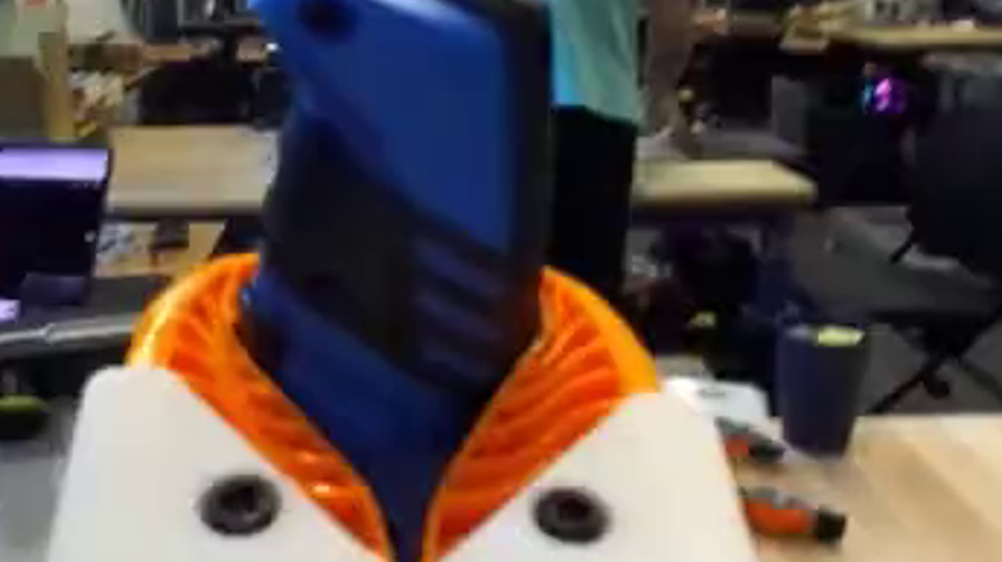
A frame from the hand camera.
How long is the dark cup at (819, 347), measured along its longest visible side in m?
0.11 meters
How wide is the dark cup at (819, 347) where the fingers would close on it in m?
0.06 meters
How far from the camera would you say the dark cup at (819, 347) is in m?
0.86 meters
